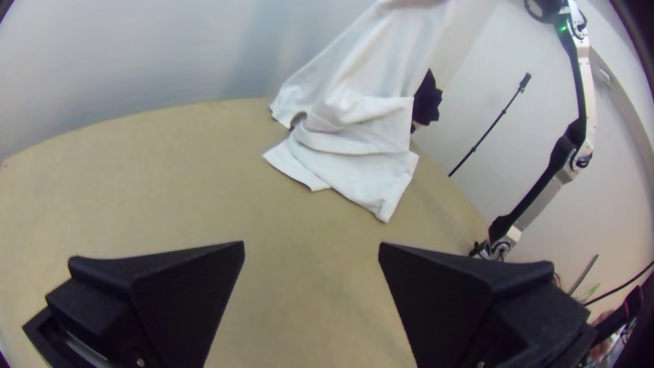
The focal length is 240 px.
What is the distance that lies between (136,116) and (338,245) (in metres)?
0.48

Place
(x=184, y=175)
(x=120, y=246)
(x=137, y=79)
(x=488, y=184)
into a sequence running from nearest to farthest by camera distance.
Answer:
(x=120, y=246)
(x=184, y=175)
(x=137, y=79)
(x=488, y=184)

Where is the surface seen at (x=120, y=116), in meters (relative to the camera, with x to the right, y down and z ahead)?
(-0.502, -0.192, 0.450)

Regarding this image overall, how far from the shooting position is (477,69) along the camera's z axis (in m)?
1.34

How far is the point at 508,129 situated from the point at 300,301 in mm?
1868

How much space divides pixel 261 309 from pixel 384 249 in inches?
8.69

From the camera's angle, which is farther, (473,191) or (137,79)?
(473,191)

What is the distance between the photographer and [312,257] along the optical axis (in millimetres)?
338

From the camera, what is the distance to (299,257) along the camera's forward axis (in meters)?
0.33

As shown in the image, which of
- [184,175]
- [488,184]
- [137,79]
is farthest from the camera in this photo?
[488,184]

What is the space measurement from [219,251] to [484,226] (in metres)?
0.82

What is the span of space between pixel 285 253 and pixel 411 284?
0.870ft

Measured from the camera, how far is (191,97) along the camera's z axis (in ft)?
1.88

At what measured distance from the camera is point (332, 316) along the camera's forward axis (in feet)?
0.94

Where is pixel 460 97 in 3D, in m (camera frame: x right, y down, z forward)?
(1.214, -0.742, 1.524)

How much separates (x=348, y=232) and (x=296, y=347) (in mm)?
212

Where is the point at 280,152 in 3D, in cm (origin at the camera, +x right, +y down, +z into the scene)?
(-5.9, -7.1, 45.6)

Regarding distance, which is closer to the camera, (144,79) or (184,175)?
(184,175)

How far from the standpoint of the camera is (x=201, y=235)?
0.962ft

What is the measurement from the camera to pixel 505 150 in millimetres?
1313

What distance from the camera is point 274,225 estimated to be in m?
0.35

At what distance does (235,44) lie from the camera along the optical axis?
20.86 inches
